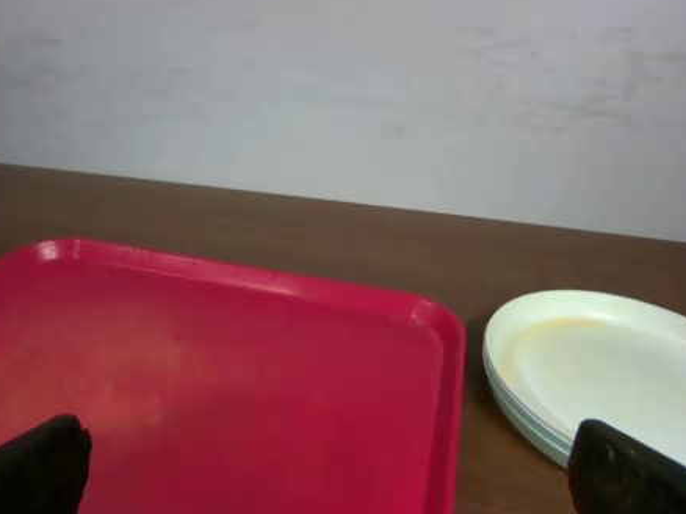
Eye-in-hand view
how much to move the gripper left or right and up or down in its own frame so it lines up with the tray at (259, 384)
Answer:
left by 4.7 centimeters and down by 15.5 centimeters
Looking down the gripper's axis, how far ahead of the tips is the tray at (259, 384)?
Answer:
21.0 centimeters
